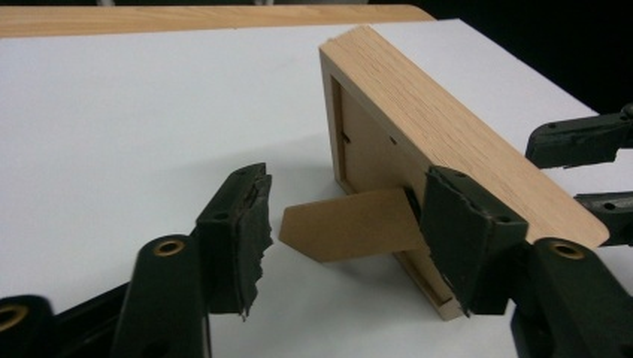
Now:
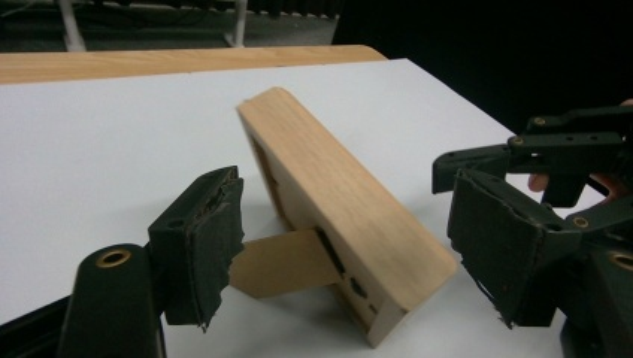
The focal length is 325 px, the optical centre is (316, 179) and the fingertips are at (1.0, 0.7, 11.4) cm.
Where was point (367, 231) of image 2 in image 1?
[491, 186]
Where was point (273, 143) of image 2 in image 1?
[367, 86]
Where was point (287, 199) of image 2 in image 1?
[358, 157]
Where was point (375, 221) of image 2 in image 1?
[500, 175]
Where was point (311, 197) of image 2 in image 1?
[416, 146]
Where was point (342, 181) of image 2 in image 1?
[455, 129]
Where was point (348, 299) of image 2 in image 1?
[419, 268]
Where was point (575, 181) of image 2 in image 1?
out of view
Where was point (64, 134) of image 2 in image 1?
[116, 88]
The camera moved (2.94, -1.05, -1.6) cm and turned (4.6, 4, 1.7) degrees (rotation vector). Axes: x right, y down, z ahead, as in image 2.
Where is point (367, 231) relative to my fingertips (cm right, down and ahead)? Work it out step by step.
Match in image 1: (491, 186)
Lens distortion: small
Corrected for the turn = (491, 186) rotated by (-4.6, -4, -1.7) degrees = (464, 207)
Parallax in x = 464 − 367 = 97 px
Pixels from centre = 464 − 316 = 148 px
Depth = (focal length × move right − pixels from centre × move ahead) / parallax = (325 × 2.94 − 148 × (-1.6)) / 97 = (955.5 − (-236.8)) / 97 = 1192.3 / 97 = 12.3 cm
Right of the camera = (x − centre x) × depth / focal length = (367 − 316) × 12.3 / 325 = 1.9 cm
Down from the camera = (y − centre y) × depth / focal length = (231 − 179) × 12.3 / 325 = 2.0 cm
From the fingertips = (right, down, depth) − fingertips = (1.9, 2.0, 12.3) − (1.0, 0.7, 11.4) = (0.9, 1.3, 0.9) cm
Between the fingers? maybe
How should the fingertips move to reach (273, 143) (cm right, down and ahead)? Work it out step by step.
Match in image 1: (367, 86)
Lens distortion: small
Corrected for the turn = (367, 86) rotated by (-4.6, -4, -1.7) degrees = (341, 113)
Parallax in x = 341 − 273 = 68 px
Pixels from centre = 341 − 316 = 25 px
Depth = (focal length × move right − pixels from centre × move ahead) / parallax = (325 × 2.94 − 25 × (-1.6)) / 68 = (955.5 − (-40)) / 68 = 995.5 / 68 = 14.6 cm
Right of the camera = (x − centre x) × depth / focal length = (273 − 316) × 14.6 / 325 = -1.9 cm
Down from the camera = (y − centre y) × depth / focal length = (143 − 179) × 14.6 / 325 = -1.6 cm
From the fingertips = (right, down, depth) − fingertips = (-1.9, -1.6, 14.6) − (1.0, 0.7, 11.4) = (-2.9, -2.3, 3.2) cm
Between the fingers? no
